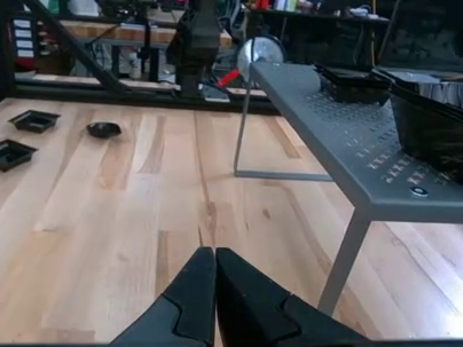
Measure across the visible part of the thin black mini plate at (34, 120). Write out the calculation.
Real span ≈ 7.0 cm
Edge pixels: (14, 118), (54, 124)
Span in pixels = √((54 - 14)² + (124 - 118)²) = 40 px
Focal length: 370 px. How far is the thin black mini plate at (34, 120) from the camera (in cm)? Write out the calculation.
Distance from the camera = focal length × real span / span in pixels = 370 × 7.0 / 40 = 64.8 cm
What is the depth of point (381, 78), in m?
0.33
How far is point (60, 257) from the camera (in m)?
0.35
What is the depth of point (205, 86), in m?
0.78
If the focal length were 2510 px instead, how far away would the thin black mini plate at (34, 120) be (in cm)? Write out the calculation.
Distance from the camera = focal length × real span / span in pixels = 2510 × 7.0 / 40 = 439.2 cm
